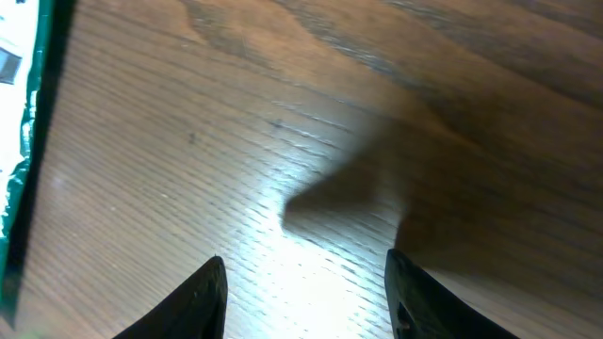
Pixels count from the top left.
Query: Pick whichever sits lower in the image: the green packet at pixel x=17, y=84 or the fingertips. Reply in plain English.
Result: In the image, the fingertips appear lower than the green packet at pixel x=17, y=84.
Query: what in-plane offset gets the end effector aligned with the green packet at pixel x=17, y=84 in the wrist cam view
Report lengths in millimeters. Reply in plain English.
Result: To center the green packet at pixel x=17, y=84 on the tool axis, the gripper moves 124mm to the left and 49mm up.
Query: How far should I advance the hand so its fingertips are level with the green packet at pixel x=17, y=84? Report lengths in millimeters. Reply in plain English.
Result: Projected onto the approach axis, the distance from the fingertips to the green packet at pixel x=17, y=84 comes to 64mm.
